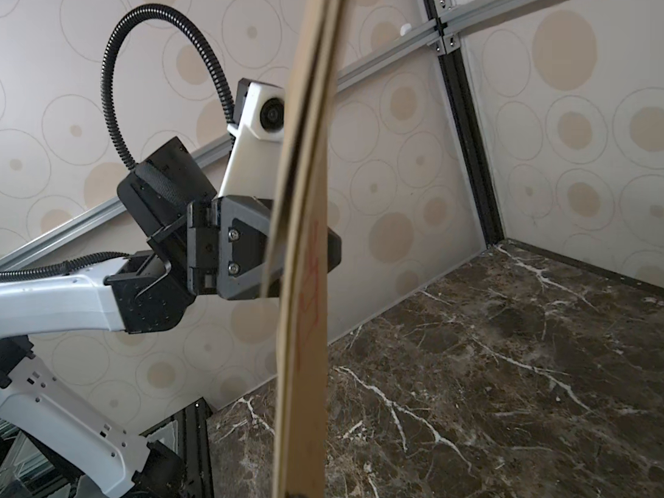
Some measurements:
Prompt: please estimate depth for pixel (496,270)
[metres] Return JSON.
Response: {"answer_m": 0.839}

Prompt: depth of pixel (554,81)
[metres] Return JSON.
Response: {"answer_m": 0.698}

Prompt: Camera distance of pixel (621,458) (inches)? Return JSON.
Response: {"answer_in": 18.3}

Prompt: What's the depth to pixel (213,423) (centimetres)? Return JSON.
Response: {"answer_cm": 75.4}

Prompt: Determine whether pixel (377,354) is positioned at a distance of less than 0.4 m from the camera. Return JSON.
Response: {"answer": false}

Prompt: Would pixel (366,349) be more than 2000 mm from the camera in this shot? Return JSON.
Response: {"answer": false}

